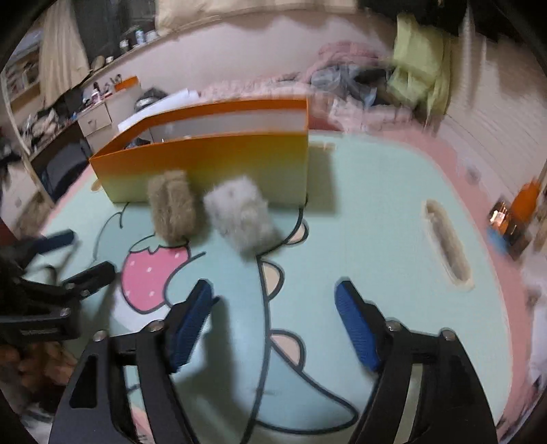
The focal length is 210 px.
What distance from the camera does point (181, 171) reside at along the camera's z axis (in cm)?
15.5

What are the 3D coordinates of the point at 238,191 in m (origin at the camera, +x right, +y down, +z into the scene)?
(-0.022, -0.026, 0.133)

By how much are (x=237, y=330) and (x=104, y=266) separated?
0.115 metres

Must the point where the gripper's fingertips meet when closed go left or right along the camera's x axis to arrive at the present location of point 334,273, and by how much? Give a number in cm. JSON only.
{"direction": "right", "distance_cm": 4.1}

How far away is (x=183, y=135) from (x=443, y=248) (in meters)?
0.333

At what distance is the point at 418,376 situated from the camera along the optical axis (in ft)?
0.266

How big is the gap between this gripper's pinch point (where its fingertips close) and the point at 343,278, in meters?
0.047

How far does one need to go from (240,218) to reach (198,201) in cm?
7.6

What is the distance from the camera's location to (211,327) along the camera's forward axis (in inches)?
4.54

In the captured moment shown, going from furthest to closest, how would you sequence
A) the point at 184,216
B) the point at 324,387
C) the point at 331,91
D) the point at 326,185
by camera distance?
the point at 331,91
the point at 326,185
the point at 184,216
the point at 324,387

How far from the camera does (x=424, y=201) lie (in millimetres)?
183

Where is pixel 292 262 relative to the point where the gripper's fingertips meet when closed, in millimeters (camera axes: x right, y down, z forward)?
(13, -15, 15)

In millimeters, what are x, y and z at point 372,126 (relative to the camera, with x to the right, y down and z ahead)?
(274, -290, 477)

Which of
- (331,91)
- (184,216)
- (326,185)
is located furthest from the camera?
(331,91)

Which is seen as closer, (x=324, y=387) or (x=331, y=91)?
(x=324, y=387)

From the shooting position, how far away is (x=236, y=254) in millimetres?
150

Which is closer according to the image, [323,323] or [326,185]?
[323,323]

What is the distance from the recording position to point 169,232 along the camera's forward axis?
5.59 inches

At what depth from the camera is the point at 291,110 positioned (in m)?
0.215

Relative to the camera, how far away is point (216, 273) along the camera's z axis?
14.1 cm

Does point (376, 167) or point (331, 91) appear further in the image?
point (331, 91)

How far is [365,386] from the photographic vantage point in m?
0.086

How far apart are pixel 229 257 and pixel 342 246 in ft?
0.275

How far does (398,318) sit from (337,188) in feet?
0.434

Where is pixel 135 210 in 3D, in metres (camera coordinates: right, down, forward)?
(-0.146, -0.023, 0.188)

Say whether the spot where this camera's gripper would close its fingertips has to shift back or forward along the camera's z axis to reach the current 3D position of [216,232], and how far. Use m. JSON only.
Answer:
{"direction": "forward", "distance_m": 0.035}

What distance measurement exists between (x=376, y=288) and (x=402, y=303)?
22mm
